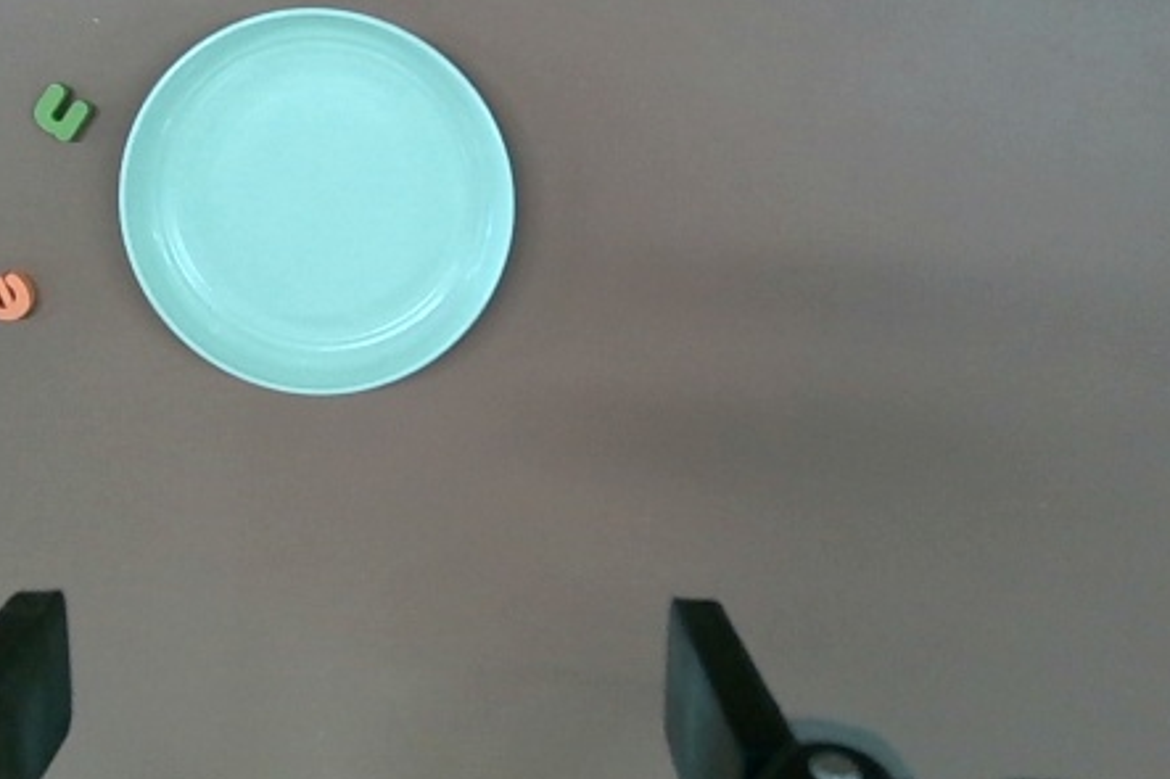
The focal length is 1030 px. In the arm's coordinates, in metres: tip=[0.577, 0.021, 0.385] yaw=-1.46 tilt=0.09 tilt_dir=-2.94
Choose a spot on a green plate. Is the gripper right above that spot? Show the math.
Green plate: pixel (318, 202)
Going straight down, the gripper lands at: (411, 219)
Error right in the picture ≈ -0.048 m
Error up in the picture ≈ 0.009 m
Picture right, in the arm's axes = (cos(yaw), sin(yaw)) = (cos(-1.46), sin(-1.46)) = (0.111, -0.994)
Picture up, in the arm's axes = (-sin(yaw), cos(yaw)) = (0.994, 0.111)
Move = error right · picture right + error up · picture up = -0.048 · (0.111, -0.994) + 0.009 · (0.994, 0.111) = (0.004, 0.049) m
New position = tip + move = (0.577, 0.021) + (0.004, 0.049) = (0.581, 0.070) m
Length of the move = √(0.004² + 0.049²) = 0.049 m
Lined up (within 0.02 m)? 0.049 ≥ 0.02, so no
